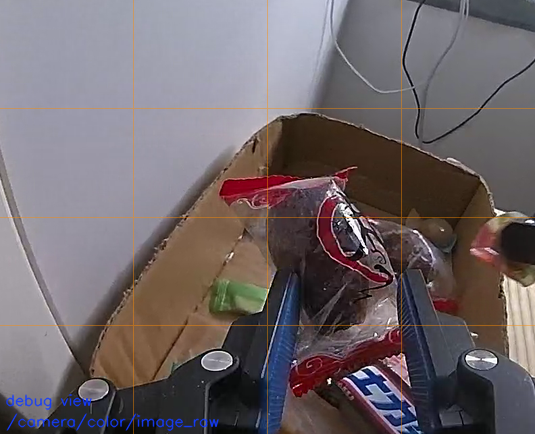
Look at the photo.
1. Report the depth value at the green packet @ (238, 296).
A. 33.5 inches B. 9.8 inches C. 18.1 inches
B
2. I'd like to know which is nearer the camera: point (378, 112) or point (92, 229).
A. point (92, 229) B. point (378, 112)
A
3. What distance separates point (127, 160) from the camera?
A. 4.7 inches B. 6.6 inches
B
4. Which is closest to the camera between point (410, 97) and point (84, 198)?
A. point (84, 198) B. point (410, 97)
A
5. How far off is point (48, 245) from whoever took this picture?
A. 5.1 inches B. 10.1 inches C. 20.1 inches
A
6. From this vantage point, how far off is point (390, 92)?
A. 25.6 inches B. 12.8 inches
A
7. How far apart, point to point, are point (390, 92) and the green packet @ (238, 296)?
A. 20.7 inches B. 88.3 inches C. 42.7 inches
A
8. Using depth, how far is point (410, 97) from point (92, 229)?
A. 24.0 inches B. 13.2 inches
A
